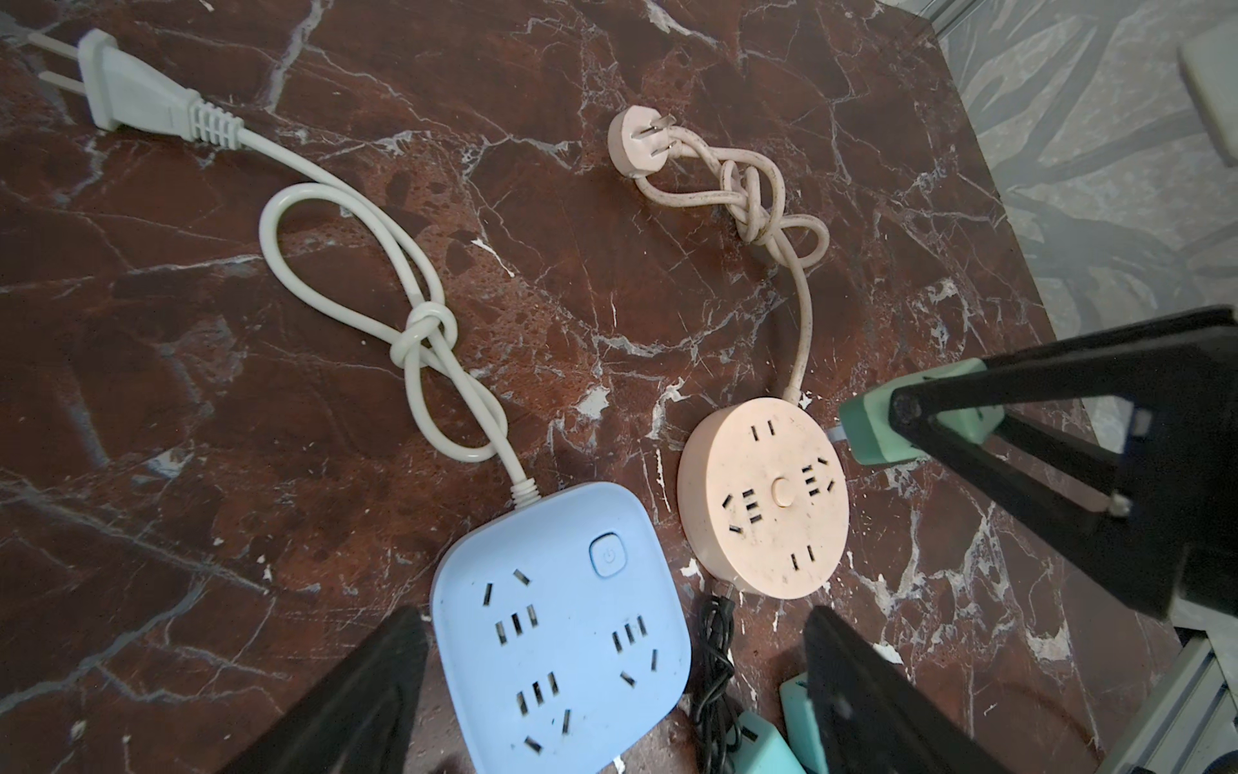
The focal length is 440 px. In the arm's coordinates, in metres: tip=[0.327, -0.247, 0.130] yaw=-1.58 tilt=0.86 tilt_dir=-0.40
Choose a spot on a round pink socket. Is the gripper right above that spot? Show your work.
Round pink socket: pixel (763, 495)
Where the gripper would land: (520, 592)
Offset right in the image ~ 0.128 m
Offset up in the image ~ 0.037 m
Image right, in the arm's axes = (cos(yaw), sin(yaw)) = (cos(-1.58), sin(-1.58)) = (-0.009, -1.000)
Image up, in the arm's axes = (-sin(yaw), cos(yaw)) = (1.000, -0.009)
Move = offset right * image right + offset up * image up = 0.128 * (-0.009, -1.000) + 0.037 * (1.000, -0.009) = (0.036, -0.128) m
New position = tip + move = (0.327, -0.247) + (0.036, -0.128) = (0.363, -0.375) m
Length of the move = sqrt(0.036**2 + (-0.128)**2) = 0.133 m
Lined up (within 0.02 m)? 0.133 >= 0.02, so no
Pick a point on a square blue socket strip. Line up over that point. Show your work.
Square blue socket strip: pixel (563, 637)
Where the gripper would land: (520, 592)
Offset right in the image ~ 0.018 m
Offset up in the image ~ -0.017 m
Image right, in the arm's axes = (cos(yaw), sin(yaw)) = (cos(-1.58), sin(-1.58)) = (-0.009, -1.000)
Image up, in the arm's axes = (-sin(yaw), cos(yaw)) = (1.000, -0.009)
Move = offset right * image right + offset up * image up = 0.018 * (-0.009, -1.000) + (-0.017) * (1.000, -0.009) = (-0.017, -0.018) m
New position = tip + move = (0.327, -0.247) + (-0.017, -0.018) = (0.310, -0.265) m
Length of the move = sqrt((-0.017)**2 + (-0.018)**2) = 0.025 m
Lined up before moving (within 0.02 m)? 0.025 >= 0.02, so no
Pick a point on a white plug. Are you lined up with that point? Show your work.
White plug: pixel (127, 88)
Where the gripper would land: (520, 592)
Offset right in the image ~ -0.160 m
Offset up in the image ~ 0.174 m
Image right, in the arm's axes = (cos(yaw), sin(yaw)) = (cos(-1.58), sin(-1.58)) = (-0.009, -1.000)
Image up, in the arm's axes = (-sin(yaw), cos(yaw)) = (1.000, -0.009)
Move = offset right * image right + offset up * image up = -0.160 * (-0.009, -1.000) + 0.174 * (1.000, -0.009) = (0.175, 0.158) m
New position = tip + move = (0.327, -0.247) + (0.175, 0.158) = (0.502, -0.089) m
Length of the move = sqrt(0.175**2 + 0.158**2) = 0.236 m
Lined up (within 0.02 m)? 0.236 >= 0.02, so no
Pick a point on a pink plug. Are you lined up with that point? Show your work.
Pink plug: pixel (637, 144)
Where the gripper would land: (520, 592)
Offset right in the image ~ 0.055 m
Offset up in the image ~ 0.226 m
Image right, in the arm's axes = (cos(yaw), sin(yaw)) = (cos(-1.58), sin(-1.58)) = (-0.009, -1.000)
Image up, in the arm's axes = (-sin(yaw), cos(yaw)) = (1.000, -0.009)
Move = offset right * image right + offset up * image up = 0.055 * (-0.009, -1.000) + 0.226 * (1.000, -0.009) = (0.226, -0.057) m
New position = tip + move = (0.327, -0.247) + (0.226, -0.057) = (0.553, -0.304) m
Length of the move = sqrt(0.226**2 + (-0.057)**2) = 0.233 m
Lined up (within 0.02 m)? 0.233 >= 0.02, so no
